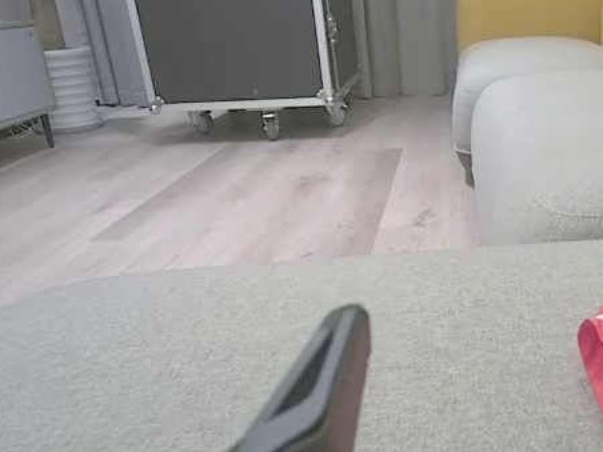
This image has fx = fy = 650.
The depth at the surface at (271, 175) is 2.28m.
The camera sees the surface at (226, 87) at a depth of 2.77m.
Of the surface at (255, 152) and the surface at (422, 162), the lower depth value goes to the surface at (422, 162).
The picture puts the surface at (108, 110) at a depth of 3.91m.
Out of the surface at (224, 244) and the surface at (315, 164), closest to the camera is the surface at (224, 244).
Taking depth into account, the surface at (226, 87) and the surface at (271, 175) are 0.64m apart.
